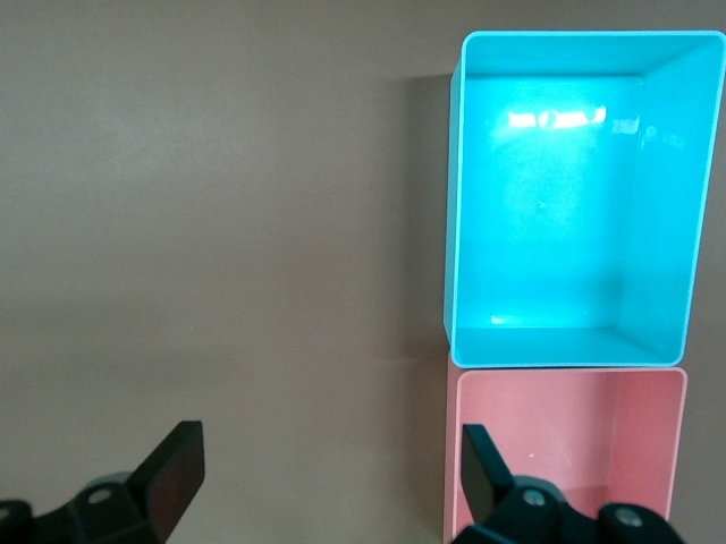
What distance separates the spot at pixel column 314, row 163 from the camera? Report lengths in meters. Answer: 0.506
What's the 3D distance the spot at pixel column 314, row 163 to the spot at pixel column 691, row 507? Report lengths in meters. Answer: 0.672
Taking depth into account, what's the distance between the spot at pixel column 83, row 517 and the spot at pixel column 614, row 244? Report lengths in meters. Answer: 0.567
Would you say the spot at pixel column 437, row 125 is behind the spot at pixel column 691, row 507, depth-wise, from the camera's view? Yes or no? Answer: No.
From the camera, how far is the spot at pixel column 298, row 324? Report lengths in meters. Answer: 0.541
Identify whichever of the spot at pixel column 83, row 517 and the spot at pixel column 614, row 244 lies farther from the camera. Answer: spot at pixel column 614, row 244
